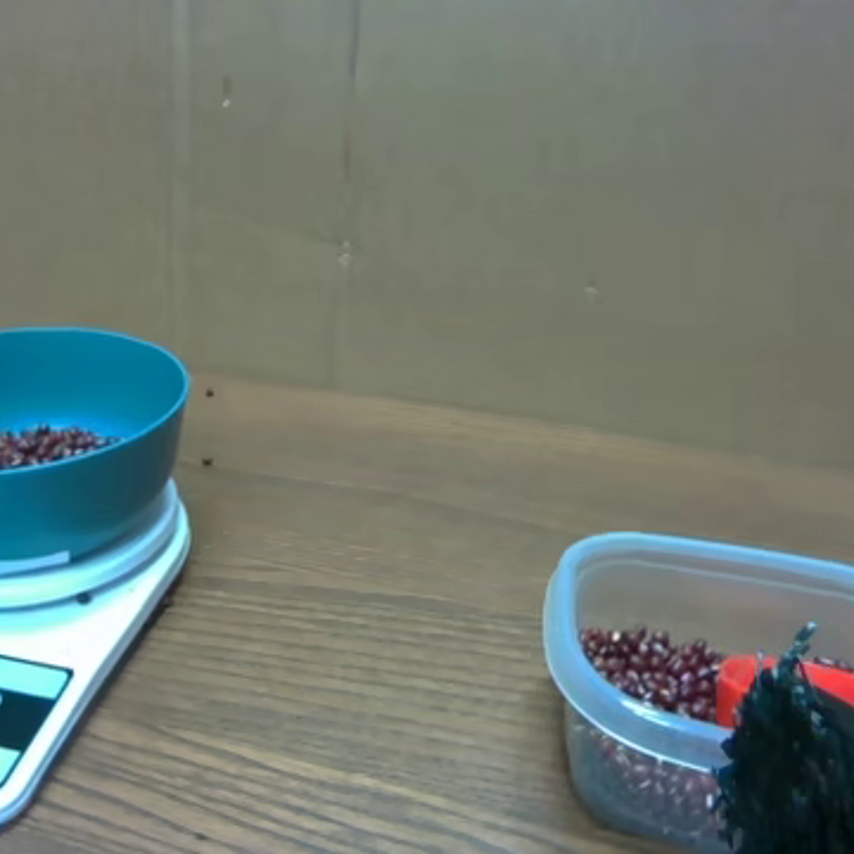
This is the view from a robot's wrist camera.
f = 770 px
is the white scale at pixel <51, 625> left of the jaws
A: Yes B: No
A
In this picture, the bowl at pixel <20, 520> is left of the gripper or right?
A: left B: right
A
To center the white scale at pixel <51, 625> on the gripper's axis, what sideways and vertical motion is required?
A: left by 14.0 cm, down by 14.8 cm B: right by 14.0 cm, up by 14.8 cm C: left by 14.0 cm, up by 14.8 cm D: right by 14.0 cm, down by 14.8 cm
A
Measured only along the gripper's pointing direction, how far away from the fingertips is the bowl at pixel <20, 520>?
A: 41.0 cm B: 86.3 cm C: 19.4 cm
C
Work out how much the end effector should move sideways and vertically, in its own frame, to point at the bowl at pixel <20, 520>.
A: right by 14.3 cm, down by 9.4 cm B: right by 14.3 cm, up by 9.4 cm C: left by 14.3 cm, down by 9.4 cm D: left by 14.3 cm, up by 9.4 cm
C
